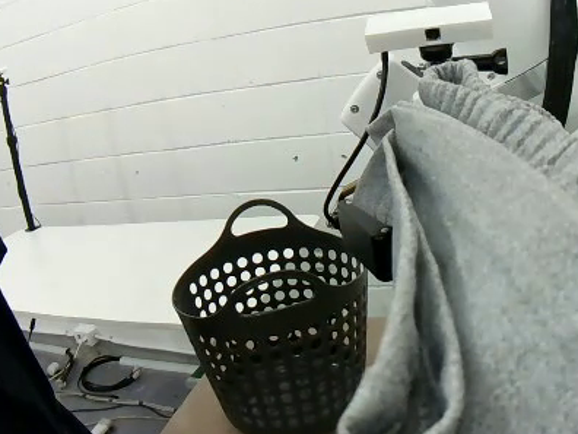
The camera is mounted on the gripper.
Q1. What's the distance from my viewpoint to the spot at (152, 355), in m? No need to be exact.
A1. The camera is 2.2 meters from the spot at (152, 355).

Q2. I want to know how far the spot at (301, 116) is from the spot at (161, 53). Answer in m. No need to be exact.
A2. Just about 0.6 meters.

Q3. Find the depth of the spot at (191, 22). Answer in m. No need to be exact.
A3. About 1.7 meters from the camera.

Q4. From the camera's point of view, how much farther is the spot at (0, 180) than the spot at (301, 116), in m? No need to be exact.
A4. Approximately 0.5 meters.

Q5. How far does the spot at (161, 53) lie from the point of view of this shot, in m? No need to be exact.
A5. Around 1.8 meters.

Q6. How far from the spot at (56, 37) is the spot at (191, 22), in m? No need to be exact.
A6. Estimated: 0.6 meters.

